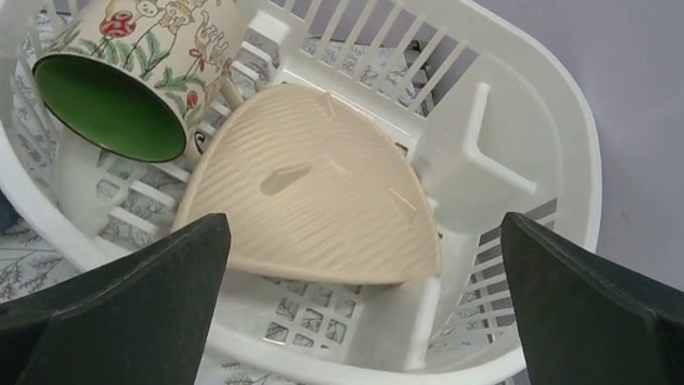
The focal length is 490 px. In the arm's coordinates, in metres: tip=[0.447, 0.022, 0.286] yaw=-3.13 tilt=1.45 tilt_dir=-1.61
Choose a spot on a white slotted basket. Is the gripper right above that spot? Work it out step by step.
White slotted basket: pixel (494, 128)
Spot straight below the gripper: (231, 371)
Error right in the picture ~ 0.195 m
Error up in the picture ~ 0.209 m
Picture right, in the arm's axes = (cos(yaw), sin(yaw)) = (cos(-3.13), sin(-3.13)) = (-1.000, -0.012)
Picture up, in the arm's axes = (-sin(yaw), cos(yaw)) = (0.012, -1.000)
Move = error right * picture right + error up * picture up = 0.195 * (-1.000, -0.012) + 0.209 * (0.012, -1.000) = (-0.192, -0.211) m
Goal = tip + move = (0.447, 0.022) + (-0.192, -0.211) = (0.255, -0.189) m
Distance to move = sqrt((-0.192)**2 + (-0.211)**2) = 0.285 m
Lined up (within 0.02 m)? 0.285 >= 0.02, so no
